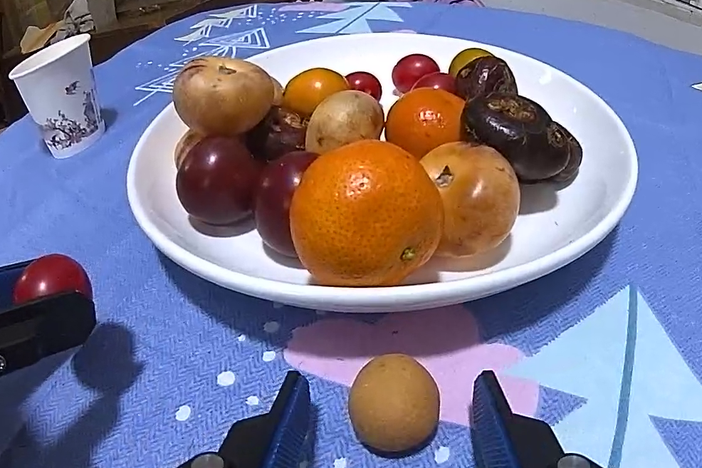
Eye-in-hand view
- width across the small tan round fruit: 1.0 in
